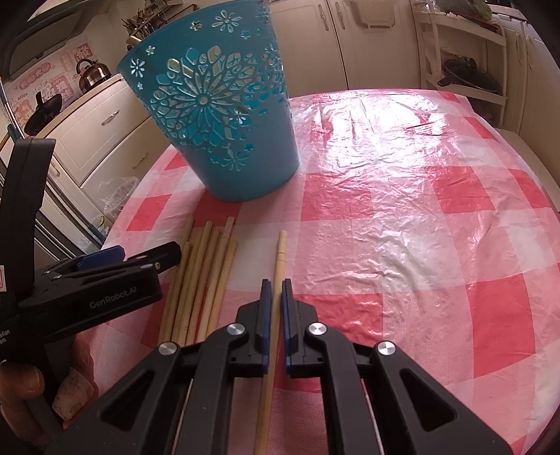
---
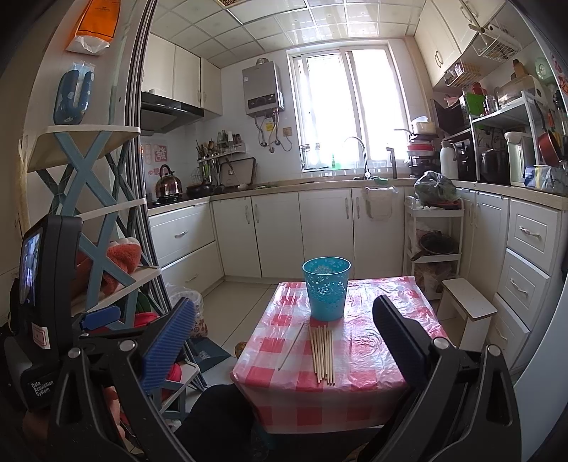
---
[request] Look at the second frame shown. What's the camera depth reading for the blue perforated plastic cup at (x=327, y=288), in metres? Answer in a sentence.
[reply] The blue perforated plastic cup at (x=327, y=288) sits about 0.561 meters away.
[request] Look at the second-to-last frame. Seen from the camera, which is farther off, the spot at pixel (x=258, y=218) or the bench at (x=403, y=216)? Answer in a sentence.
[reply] The spot at pixel (x=258, y=218) lies farther out.
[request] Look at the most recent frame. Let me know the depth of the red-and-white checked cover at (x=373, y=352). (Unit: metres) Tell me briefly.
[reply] Depth: 0.437 meters.
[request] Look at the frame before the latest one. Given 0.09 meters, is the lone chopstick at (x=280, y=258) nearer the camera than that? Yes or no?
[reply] No
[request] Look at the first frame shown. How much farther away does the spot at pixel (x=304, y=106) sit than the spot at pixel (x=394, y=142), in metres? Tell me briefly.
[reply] 0.113 meters, approximately.
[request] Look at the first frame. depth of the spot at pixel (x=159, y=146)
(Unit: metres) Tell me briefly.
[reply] 1.186 meters.
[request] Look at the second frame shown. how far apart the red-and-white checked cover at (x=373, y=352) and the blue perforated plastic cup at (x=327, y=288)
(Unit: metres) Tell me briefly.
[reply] Estimated: 0.210 meters.
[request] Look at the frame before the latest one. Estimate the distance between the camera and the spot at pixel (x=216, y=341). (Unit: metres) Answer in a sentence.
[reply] I'd estimate 0.070 meters.
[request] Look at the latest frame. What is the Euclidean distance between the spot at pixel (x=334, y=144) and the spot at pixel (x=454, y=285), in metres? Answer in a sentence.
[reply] They're about 1.616 meters apart.
